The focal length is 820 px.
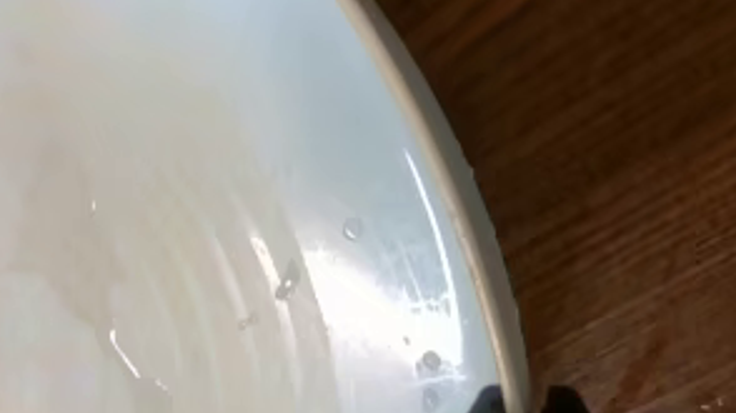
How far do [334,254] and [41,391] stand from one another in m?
0.065

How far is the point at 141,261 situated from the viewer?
13.3 cm

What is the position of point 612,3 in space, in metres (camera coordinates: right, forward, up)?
(0.034, 0.110, 0.029)

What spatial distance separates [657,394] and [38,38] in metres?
0.110

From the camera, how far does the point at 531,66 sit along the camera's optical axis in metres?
0.117

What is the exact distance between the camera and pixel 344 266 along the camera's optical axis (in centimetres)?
11.4

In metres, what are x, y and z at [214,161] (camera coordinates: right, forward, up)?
(-0.021, 0.121, 0.007)

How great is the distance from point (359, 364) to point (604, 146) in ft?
0.153

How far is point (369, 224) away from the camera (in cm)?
11.0

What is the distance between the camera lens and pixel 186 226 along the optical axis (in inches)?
4.98

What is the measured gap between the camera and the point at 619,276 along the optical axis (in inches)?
4.77

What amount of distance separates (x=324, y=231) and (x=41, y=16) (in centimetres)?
5.6

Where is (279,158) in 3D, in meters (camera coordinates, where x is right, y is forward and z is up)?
(-0.012, 0.115, 0.007)

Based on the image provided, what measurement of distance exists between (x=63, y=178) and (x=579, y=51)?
3.22 inches

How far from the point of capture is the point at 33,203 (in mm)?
142

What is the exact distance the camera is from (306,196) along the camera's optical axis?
115 millimetres

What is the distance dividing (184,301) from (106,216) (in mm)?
18

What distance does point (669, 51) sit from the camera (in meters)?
0.109
